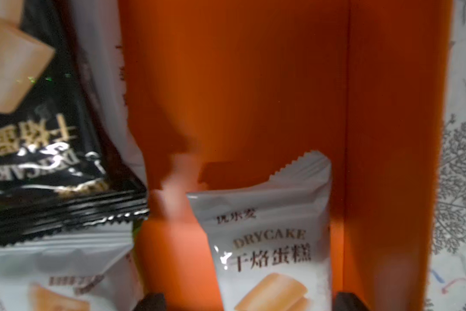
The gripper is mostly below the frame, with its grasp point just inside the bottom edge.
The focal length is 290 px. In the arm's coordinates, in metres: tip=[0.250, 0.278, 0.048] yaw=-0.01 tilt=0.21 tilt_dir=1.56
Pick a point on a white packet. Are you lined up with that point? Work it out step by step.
White packet: at (270, 265)
Spot straight below the gripper: (251, 277)
Gap right in the image ≈ 0.007 m
Gap up in the image ≈ 0.004 m
Image right, in the arm's axes = (cos(yaw), sin(yaw)) = (cos(-0.01), sin(-0.01)) = (1.000, -0.010)
Image up, in the arm's axes = (-sin(yaw), cos(yaw)) = (0.010, 1.000)
Move = gap right · image right + gap up · image up = 0.007 · (1.000, -0.010) + 0.004 · (0.010, 1.000) = (0.007, 0.004) m
New position = tip + move = (0.250, 0.278) + (0.007, 0.004) = (0.257, 0.282) m
Distance to move = √(0.007² + 0.004²) = 0.008 m
Lined up (within 0.02 m)? 0.008 < 0.02, so yes
